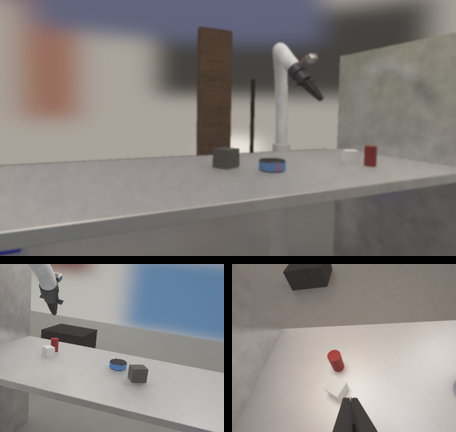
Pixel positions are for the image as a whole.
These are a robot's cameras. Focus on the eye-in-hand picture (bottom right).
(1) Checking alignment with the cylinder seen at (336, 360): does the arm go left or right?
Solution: Left.
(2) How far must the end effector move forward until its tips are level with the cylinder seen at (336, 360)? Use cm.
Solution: The cylinder seen at (336, 360): 23.0 centimetres.
